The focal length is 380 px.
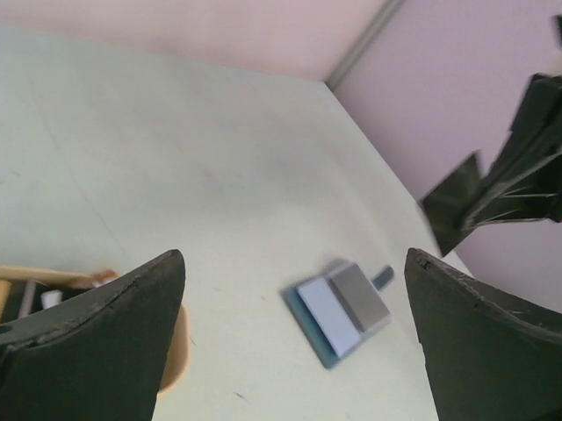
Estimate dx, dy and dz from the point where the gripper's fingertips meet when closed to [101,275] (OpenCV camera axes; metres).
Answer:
(-0.151, 0.035, 0.162)

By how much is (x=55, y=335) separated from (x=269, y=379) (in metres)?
0.353

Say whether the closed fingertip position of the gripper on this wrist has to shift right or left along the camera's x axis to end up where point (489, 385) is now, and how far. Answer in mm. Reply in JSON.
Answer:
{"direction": "right", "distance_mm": 42}

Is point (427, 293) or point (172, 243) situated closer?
point (427, 293)

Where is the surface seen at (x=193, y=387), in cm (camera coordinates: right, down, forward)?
(-8.0, 16.2, 34.7)

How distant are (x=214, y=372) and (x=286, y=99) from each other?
1.889ft

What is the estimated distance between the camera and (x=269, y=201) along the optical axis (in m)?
0.559

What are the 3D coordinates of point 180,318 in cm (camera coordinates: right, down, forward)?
(-9.0, 9.7, 34.1)

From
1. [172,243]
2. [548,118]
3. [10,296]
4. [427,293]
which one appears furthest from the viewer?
[172,243]

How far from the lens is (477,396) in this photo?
0.088 metres

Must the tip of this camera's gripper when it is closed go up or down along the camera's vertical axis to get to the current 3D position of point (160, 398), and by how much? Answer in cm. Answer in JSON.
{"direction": "down", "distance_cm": 14.3}

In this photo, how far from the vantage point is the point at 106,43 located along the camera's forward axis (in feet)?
1.898

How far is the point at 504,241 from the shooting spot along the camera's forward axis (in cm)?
79.6

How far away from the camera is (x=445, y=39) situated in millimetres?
817

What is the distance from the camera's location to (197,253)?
438mm

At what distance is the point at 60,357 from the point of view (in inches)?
2.89

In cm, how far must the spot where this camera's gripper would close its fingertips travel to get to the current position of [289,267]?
35.7

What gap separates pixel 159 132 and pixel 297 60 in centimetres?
47.8

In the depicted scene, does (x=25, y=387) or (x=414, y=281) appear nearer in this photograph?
(x=25, y=387)

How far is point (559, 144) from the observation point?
0.819 ft

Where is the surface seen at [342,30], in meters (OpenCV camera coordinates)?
(0.146, -0.423, 0.877)

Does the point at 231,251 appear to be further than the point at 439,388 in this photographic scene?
Yes

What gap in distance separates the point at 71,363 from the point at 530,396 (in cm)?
8.9

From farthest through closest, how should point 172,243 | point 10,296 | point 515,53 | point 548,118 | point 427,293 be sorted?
point 515,53
point 172,243
point 10,296
point 548,118
point 427,293

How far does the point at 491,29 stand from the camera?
753mm

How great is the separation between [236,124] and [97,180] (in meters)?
0.271

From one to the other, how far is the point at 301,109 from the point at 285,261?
0.407m
